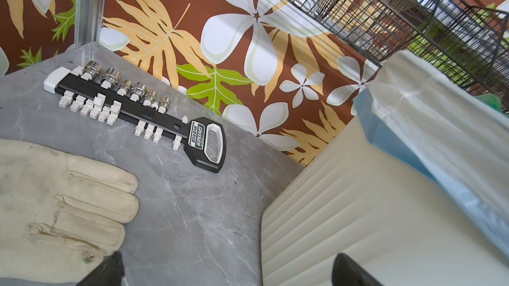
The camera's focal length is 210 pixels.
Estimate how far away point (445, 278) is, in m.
0.141
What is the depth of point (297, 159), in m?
0.621
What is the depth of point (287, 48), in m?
0.461
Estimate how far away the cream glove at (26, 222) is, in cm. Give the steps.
Actual size: about 14.0 cm
Endpoints: (22, 278), (32, 143)
Size in the image = sqrt((32 - 22)^2 + (278 - 143)^2) = 135 px
Distance from the camera = focal length * actual size / size in the image = 210 * 14.0 / 135 = 21.8 cm
